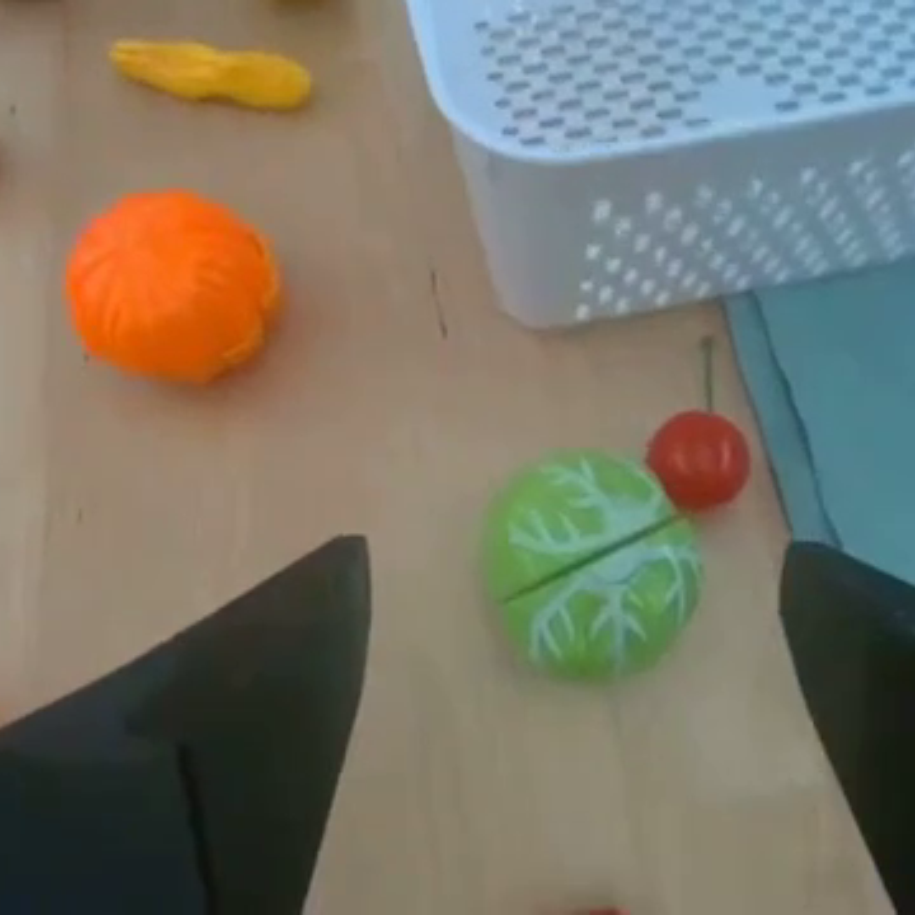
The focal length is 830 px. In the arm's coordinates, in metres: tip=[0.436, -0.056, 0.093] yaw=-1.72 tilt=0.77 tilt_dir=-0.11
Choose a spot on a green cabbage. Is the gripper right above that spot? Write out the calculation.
Green cabbage: at (590, 565)
Going straight down, the gripper lands at: (571, 673)
Error right in the image ≈ 0.004 m
Error up in the image ≈ 0.020 m
Image right, in the arm's axes = (cos(yaw), sin(yaw)) = (cos(-1.72), sin(-1.72)) = (-0.149, -0.989)
Image up, in the arm's axes = (-sin(yaw), cos(yaw)) = (0.989, -0.149)
Move = error right × image right + error up × image up = 0.004 × (-0.149, -0.989) + 0.020 × (0.989, -0.149) = (0.019, -0.007) m
New position = tip + move = (0.436, -0.056) + (0.019, -0.007) = (0.455, -0.063) m
Length of the move = √(0.019² + (-0.007)²) = 0.02025 m
Lined up (within 0.02 m)? 0.02025 ≥ 0.02, so no
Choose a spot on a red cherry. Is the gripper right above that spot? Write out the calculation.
Red cherry: at (697, 458)
Going straight down, the gripper lands at: (571, 673)
Error right in the image ≈ 0.033 m
Error up in the image ≈ 0.052 m
Image right, in the arm's axes = (cos(yaw), sin(yaw)) = (cos(-1.72), sin(-1.72)) = (-0.149, -0.989)
Image up, in the arm's axes = (-sin(yaw), cos(yaw)) = (0.989, -0.149)
Move = error right × image right + error up × image up = 0.033 × (-0.149, -0.989) + 0.052 × (0.989, -0.149) = (0.047, -0.040) m
New position = tip + move = (0.436, -0.056) + (0.047, -0.040) = (0.483, -0.096) m
Length of the move = √(0.047² + (-0.040)²) = 0.062 m
Lined up (within 0.02 m)? 0.062 ≥ 0.02, so no
